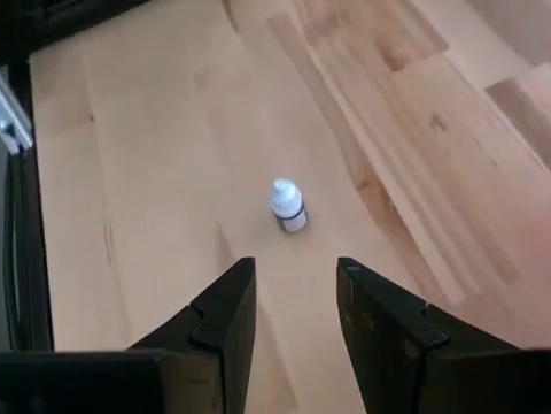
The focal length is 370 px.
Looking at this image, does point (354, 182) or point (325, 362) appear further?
point (354, 182)

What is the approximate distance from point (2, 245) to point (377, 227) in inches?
10.51

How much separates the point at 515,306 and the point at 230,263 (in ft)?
0.52

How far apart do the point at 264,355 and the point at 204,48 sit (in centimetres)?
24.0

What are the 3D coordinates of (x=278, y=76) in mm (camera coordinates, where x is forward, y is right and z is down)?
(280, 2, -98)

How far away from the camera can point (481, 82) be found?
24.7 centimetres

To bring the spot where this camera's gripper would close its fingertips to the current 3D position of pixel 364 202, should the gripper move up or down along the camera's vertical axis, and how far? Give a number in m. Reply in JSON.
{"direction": "up", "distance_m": 0.021}

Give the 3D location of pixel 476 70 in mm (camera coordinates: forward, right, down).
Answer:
(251, 135, -91)

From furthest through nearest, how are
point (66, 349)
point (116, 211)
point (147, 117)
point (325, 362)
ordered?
point (147, 117)
point (116, 211)
point (66, 349)
point (325, 362)

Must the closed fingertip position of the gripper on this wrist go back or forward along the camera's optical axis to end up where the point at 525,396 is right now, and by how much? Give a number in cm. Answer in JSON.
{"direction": "back", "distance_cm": 6.9}

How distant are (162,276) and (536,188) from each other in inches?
8.99

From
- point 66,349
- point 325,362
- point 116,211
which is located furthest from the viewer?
point 116,211

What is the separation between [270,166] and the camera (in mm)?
251

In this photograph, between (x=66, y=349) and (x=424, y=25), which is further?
(x=424, y=25)

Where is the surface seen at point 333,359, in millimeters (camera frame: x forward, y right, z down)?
(202, 31, 83)

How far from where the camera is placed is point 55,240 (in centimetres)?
25.9

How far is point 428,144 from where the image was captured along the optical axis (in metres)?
0.24

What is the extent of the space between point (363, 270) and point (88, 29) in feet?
1.20

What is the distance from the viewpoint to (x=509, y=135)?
230 millimetres

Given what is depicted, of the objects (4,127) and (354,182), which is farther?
(4,127)

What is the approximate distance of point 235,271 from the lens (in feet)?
0.31

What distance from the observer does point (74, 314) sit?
235mm

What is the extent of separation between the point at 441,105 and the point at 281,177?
0.377 ft

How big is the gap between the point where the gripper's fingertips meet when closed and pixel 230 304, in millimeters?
38

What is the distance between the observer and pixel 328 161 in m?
0.24

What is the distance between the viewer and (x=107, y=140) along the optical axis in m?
0.29

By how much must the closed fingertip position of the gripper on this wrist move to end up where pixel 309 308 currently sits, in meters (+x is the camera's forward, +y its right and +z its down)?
(0.103, 0.012, 0.039)
